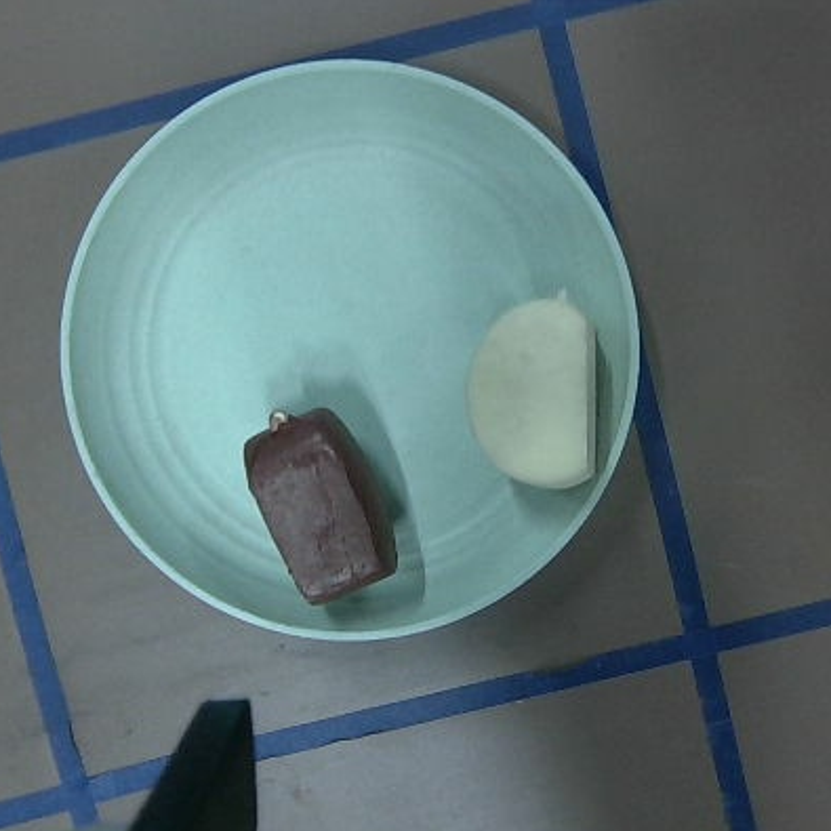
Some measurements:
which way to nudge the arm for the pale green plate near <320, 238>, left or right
Left

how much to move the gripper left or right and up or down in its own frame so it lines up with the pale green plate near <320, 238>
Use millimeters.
67 millimeters to the left, then 84 millimeters up

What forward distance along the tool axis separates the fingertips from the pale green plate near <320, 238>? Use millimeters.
207 millimeters

